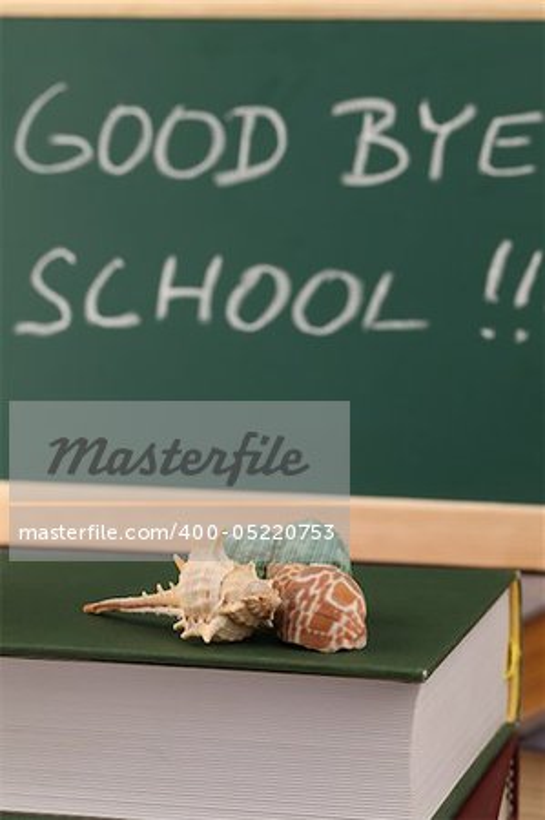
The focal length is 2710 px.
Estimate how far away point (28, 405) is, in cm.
144.3
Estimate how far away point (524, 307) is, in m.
1.39
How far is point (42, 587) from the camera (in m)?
1.22
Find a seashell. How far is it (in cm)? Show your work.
Position in the image: (206, 598)
Endpoints: (84, 607), (277, 596)
Span in the image = √((277 - 84)² + (607 - 596)²) = 193 px
True span ≈ 7.8 cm
Distance = focal length × true span / span in the image = 2710 × 7.8 / 193 = 109.5 cm
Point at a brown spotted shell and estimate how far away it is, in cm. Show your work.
Position in the image: (318, 607)
Endpoints: (270, 569), (365, 644)
Span in the image = √((365 - 270)² + (644 - 569)²) = 121 px
True span ≈ 4.8 cm
Distance = focal length × true span / span in the image = 2710 × 4.8 / 121 = 107.5 cm
